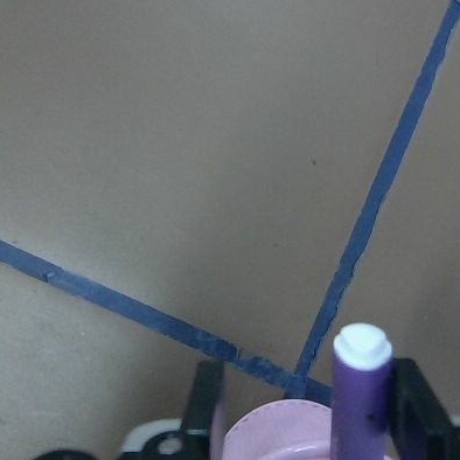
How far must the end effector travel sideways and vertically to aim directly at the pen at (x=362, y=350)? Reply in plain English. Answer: Jog 1.5 cm right and 1.5 cm up.
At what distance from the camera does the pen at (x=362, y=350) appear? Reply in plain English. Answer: Looks like 15.1 cm.
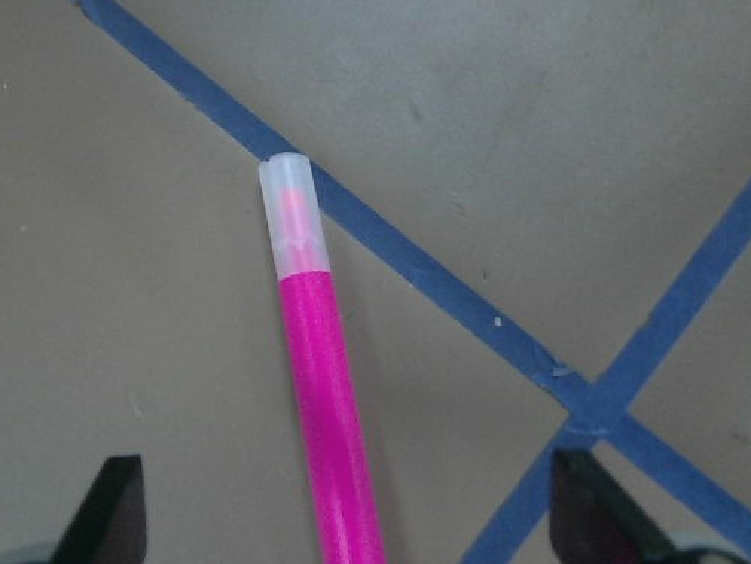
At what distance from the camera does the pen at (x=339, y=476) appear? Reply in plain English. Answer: Looks like 17.8 cm.
